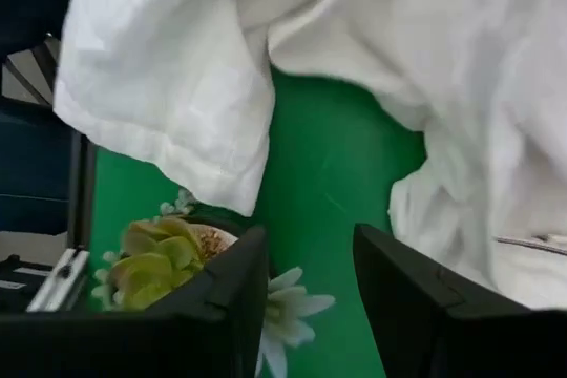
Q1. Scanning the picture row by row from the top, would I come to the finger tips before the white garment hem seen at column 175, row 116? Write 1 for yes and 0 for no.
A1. 0

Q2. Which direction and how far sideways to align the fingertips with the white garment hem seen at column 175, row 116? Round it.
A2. left by 8 cm

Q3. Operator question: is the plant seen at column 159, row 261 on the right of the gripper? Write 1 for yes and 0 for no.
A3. 0

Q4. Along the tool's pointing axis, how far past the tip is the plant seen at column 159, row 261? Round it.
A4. 6 cm

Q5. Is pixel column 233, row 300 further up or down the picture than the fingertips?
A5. down

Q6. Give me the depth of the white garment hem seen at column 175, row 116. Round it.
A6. 22 cm

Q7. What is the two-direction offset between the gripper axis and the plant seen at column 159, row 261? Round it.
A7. left by 7 cm, down by 4 cm

